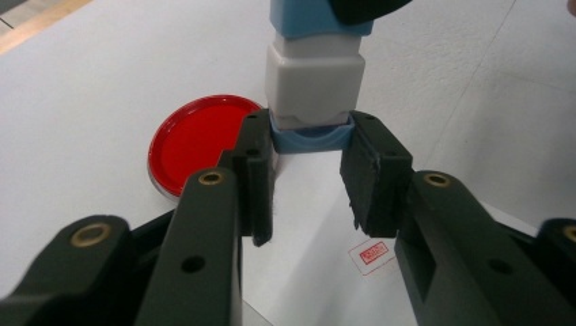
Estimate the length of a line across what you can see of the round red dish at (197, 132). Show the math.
True span ≈ 7.3 cm
Opposite edges: (153, 179), (236, 97)
Span in the image = √((236 - 153)² + (179 - 97)²) = 117 px
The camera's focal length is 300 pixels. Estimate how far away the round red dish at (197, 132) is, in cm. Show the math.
Distance from the camera = focal length · true span / span in the image = 300 · 7.3 / 117 = 18.7 cm
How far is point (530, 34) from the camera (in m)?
0.216
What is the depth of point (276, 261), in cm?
14.8
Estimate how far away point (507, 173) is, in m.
0.159
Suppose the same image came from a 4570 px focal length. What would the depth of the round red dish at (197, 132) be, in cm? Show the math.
Distance from the camera = focal length · true span / span in the image = 4570 · 7.3 / 117 = 285.1 cm
